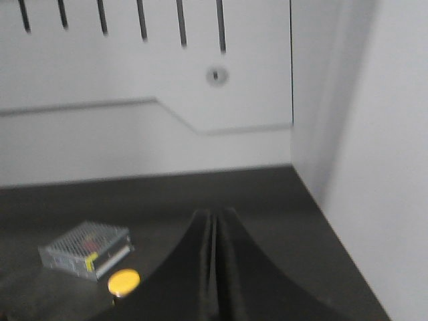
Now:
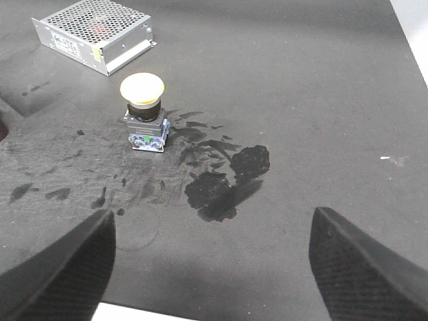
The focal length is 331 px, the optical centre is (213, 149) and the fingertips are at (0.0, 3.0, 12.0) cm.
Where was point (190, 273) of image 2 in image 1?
out of view
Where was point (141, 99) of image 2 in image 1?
[123, 291]
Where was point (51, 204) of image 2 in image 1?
out of view
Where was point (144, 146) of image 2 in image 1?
out of view
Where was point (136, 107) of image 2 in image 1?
[120, 298]
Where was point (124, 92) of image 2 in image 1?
[111, 289]
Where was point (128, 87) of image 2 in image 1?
[114, 284]
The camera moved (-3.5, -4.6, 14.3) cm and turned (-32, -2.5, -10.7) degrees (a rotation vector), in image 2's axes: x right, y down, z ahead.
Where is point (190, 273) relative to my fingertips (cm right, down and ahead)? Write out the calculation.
Match in image 1: out of view, so can't triangulate
Depth by eye ≈ 26.4 cm
Right of the camera = (x − centre x) × depth ÷ focal length = (190 − 213) × 26.4 ÷ 331 = -1.8 cm
Down from the camera = (y − centre y) × depth ÷ focal length = (273 − 149) × 26.4 ÷ 331 = 9.9 cm
From the fingertips = (right, down, depth) − fingertips = (-1.8, 9.9, 26.4) − (0.0, 3.0, 12.0) = (-1.8, 6.9, 14.4) cm
If I closed now, would that point be between the fingertips? no
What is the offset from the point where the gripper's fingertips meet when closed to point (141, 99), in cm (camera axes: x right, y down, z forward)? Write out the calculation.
Match in image 1: (123, 291)
Lens distortion: small, but there's too little parallax to triangulate reliably
Depth by eye ≈ 29.1 cm
Right of the camera = (x − centre x) × depth ÷ focal length = (141 − 213) × 29.1 ÷ 331 = -6.3 cm
Down from the camera = (y − centre y) × depth ÷ focal length = (99 − 149) × 29.1 ÷ 331 = -4.4 cm
From the fingertips = (right, down, depth) − fingertips = (-6.3, -4.4, 29.1) − (0.0, 3.0, 12.0) = (-6.3, -7.4, 17.1) cm
If I closed now, would that point be between the fingertips? no
